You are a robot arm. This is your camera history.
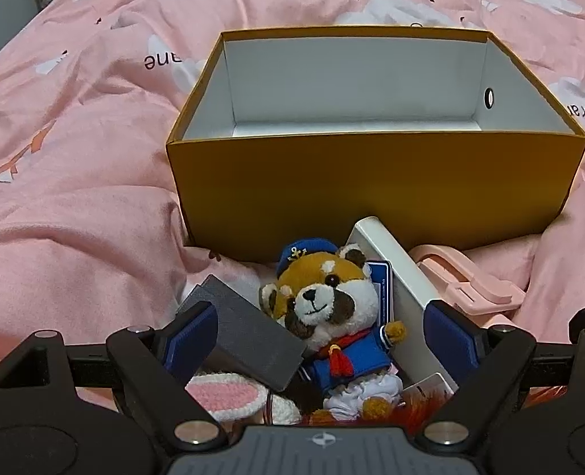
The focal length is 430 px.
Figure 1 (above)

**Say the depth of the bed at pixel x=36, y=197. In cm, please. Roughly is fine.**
27 centimetres

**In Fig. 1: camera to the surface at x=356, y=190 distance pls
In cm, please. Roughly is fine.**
29 centimetres

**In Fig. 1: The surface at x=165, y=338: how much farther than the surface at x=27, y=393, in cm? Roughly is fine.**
4 centimetres

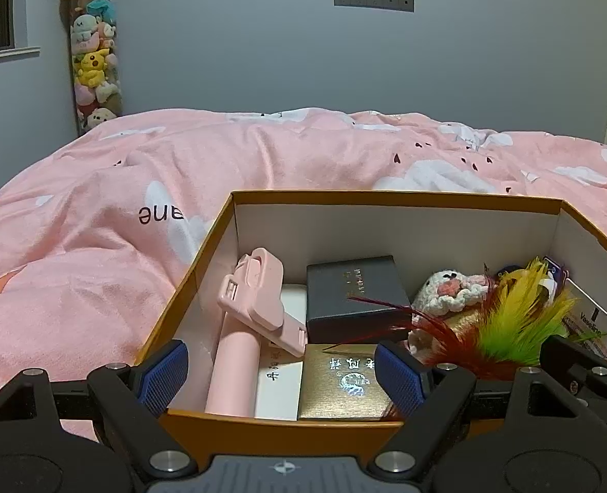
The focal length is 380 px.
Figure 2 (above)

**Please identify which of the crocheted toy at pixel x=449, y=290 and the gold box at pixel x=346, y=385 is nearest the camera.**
the gold box

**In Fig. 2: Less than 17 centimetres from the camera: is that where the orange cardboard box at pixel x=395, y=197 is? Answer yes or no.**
no

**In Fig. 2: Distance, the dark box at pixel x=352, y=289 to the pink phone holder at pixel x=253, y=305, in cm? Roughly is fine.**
8 centimetres

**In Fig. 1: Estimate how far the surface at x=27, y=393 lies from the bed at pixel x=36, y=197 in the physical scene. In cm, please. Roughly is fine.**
25 centimetres

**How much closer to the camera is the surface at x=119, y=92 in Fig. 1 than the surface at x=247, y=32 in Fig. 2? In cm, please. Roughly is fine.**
131 centimetres

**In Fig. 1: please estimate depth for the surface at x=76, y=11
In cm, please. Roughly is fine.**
71 centimetres

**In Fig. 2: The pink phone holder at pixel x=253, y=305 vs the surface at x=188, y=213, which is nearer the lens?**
the pink phone holder at pixel x=253, y=305

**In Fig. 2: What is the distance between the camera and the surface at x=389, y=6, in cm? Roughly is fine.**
170 centimetres

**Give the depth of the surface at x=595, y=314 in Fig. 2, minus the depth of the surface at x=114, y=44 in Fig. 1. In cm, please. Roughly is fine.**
-23 centimetres

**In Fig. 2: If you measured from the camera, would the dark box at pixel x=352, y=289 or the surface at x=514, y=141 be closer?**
the dark box at pixel x=352, y=289

